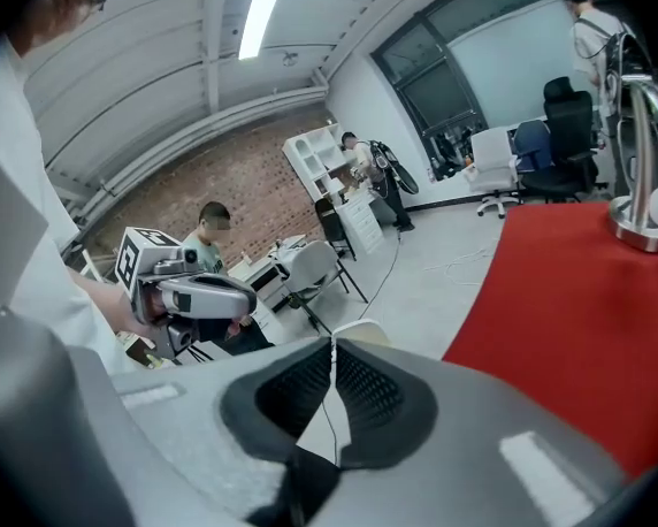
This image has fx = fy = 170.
What's the camera's distance to the surface at (220, 186)? Answer in metres. Round it.
1.9 metres
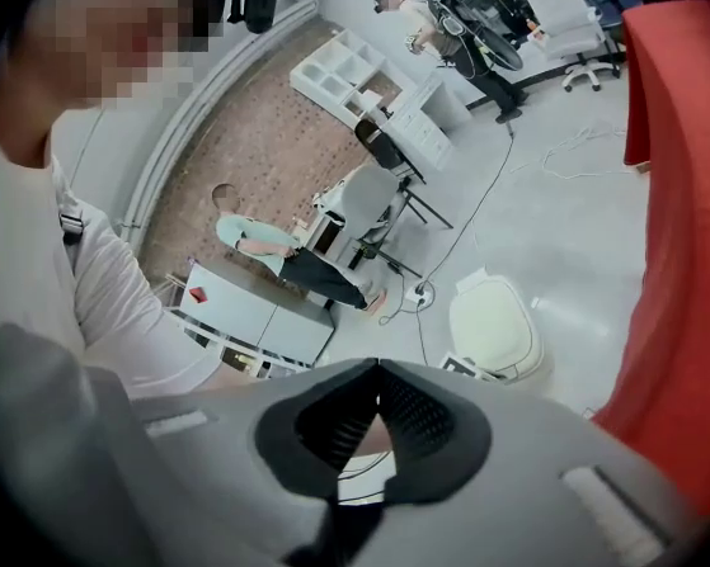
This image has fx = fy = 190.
What's the camera's distance to the surface at (311, 310)? Answer in metres. Round it.
2.2 metres
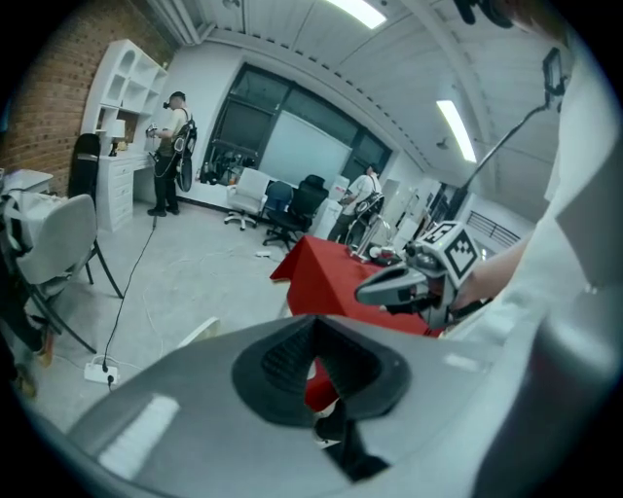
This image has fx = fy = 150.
What's the camera's distance to the surface at (176, 234)? Answer in metres. Round it.
1.3 metres
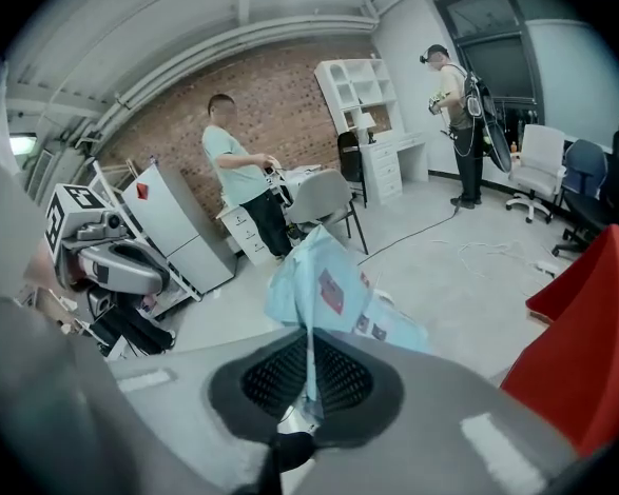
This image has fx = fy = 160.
What's the camera's distance to the surface at (328, 170)? Answer in metres. Round it.
0.8 metres
